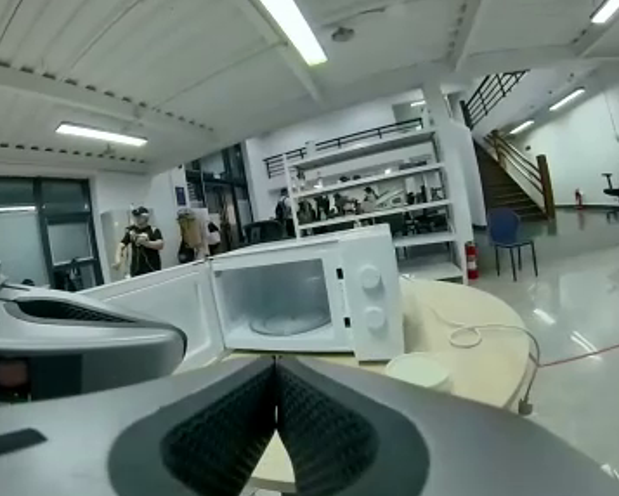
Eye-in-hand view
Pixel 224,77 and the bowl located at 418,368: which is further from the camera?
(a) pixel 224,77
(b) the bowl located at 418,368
(a)
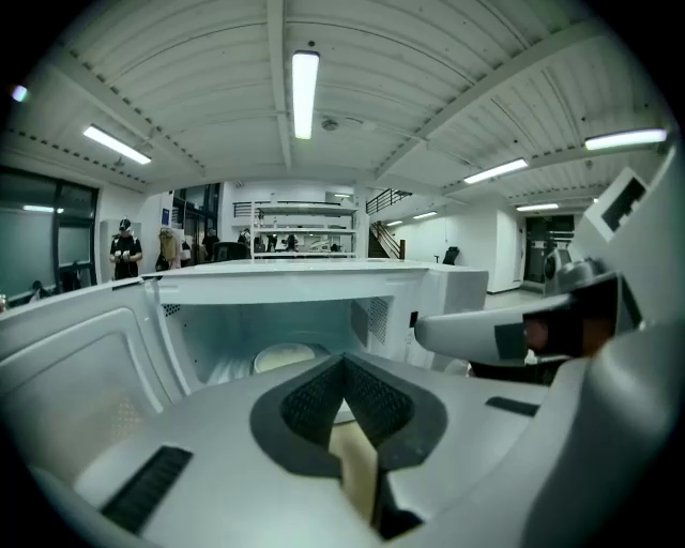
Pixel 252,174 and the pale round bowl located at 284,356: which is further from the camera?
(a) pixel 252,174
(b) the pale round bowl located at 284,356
(a)
